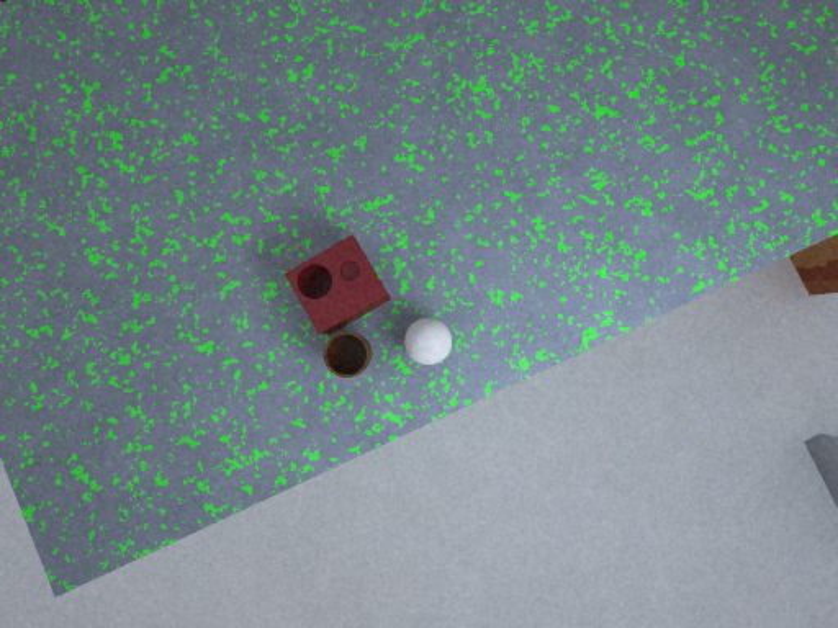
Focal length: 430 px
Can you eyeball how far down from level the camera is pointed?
86 degrees

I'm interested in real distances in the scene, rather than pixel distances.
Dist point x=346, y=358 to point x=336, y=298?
3.5 in

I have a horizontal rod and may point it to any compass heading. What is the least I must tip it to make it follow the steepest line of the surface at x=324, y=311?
0 degrees

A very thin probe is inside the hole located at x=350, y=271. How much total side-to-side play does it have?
0.9 in

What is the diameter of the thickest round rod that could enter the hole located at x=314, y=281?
1.5 in

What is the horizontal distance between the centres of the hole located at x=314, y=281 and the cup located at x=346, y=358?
3.4 in

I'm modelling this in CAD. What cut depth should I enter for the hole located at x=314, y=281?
1.8 in

